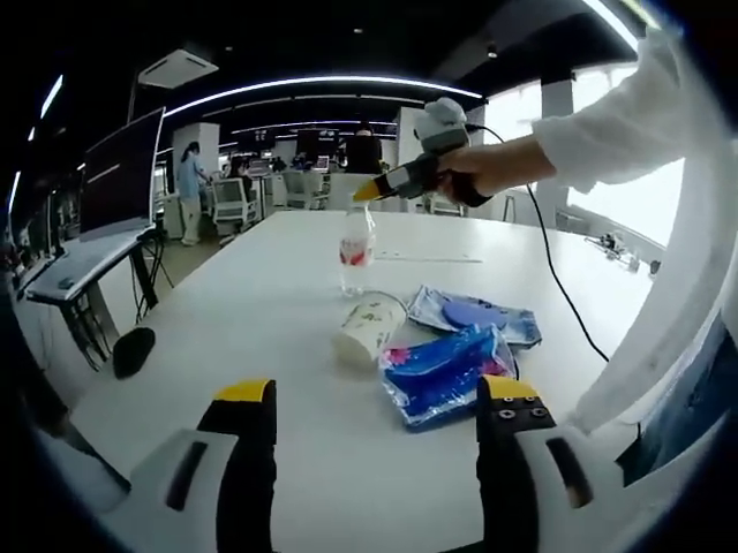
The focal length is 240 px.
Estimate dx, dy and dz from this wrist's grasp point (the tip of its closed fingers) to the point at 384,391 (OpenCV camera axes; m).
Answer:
(0.011, 0.078, 0.123)

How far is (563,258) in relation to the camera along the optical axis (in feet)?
2.348

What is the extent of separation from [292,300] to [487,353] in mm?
318

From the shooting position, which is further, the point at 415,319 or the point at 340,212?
the point at 340,212

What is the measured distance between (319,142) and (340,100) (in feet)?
8.487

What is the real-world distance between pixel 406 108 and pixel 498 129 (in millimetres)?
2557

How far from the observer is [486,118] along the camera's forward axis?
3.633 metres

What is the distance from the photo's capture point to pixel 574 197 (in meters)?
1.970

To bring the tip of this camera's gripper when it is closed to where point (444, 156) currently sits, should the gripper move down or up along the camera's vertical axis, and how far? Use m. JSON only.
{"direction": "up", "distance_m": 0.201}

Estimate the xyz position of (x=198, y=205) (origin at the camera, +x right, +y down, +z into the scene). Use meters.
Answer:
(-2.625, -1.014, 2.795)

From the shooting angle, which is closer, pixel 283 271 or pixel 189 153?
pixel 283 271

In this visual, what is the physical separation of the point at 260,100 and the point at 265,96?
24.8 centimetres

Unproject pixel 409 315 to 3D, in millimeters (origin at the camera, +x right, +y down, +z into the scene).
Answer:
(49, 61, 356)

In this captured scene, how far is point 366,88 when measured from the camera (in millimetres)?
3995

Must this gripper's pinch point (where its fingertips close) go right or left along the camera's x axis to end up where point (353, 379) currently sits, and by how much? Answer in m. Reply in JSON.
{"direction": "left", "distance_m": 0.024}

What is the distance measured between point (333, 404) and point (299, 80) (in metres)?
4.674

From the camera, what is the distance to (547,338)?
0.323m

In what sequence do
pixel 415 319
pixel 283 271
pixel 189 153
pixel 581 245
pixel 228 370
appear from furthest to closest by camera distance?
pixel 189 153, pixel 581 245, pixel 283 271, pixel 415 319, pixel 228 370

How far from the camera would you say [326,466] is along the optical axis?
16.0cm

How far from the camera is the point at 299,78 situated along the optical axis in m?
3.032

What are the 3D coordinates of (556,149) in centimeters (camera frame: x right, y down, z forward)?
(18.4, -12.8, 17.4)

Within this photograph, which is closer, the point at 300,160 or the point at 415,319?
the point at 415,319

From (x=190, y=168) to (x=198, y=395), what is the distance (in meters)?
3.708

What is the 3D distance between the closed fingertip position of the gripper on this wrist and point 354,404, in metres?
0.136

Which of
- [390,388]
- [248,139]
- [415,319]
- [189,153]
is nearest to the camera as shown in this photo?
[390,388]

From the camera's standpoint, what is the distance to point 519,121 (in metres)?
2.745

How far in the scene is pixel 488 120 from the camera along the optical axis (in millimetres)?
3580
